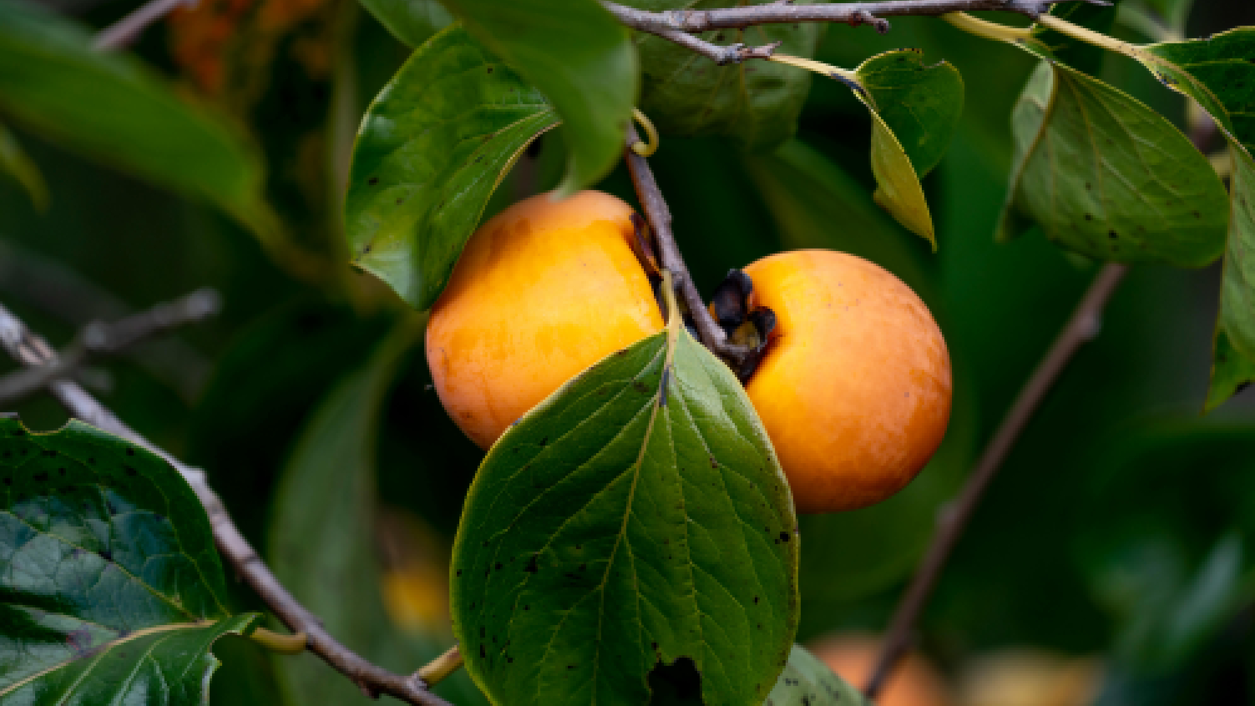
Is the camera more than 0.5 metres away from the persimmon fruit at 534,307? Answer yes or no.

no

